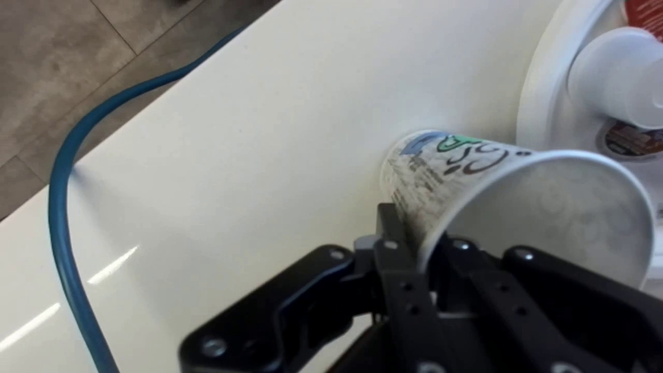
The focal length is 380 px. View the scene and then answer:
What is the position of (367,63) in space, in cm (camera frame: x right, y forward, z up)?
(1.9, 21.8, 7.1)

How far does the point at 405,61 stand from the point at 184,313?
8.71 inches

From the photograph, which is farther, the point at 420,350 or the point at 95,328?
the point at 95,328

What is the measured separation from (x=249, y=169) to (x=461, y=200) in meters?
0.144

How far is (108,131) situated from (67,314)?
0.980 m

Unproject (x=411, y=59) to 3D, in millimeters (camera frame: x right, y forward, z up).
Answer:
(45, 219, 74)

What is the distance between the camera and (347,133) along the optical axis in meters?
0.231

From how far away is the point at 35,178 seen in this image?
114.6 cm

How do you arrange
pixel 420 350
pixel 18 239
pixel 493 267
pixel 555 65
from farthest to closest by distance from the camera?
pixel 18 239, pixel 555 65, pixel 493 267, pixel 420 350

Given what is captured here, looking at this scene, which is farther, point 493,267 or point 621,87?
point 621,87

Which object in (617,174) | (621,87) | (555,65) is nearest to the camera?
(617,174)

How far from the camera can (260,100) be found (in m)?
0.222

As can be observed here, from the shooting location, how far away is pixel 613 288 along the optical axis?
10.3 centimetres

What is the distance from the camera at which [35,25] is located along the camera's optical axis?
1.000 metres

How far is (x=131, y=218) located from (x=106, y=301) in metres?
0.066

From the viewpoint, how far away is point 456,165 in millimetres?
149

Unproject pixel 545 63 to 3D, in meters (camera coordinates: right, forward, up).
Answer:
(0.117, 0.210, 0.069)

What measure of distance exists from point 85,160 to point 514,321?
0.241m

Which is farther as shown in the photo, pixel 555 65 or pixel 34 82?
pixel 34 82

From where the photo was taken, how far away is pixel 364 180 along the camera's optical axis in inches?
9.51

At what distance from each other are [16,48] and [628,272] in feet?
4.455

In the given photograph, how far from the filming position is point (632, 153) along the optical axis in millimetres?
215

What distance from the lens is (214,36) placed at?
3.373 ft
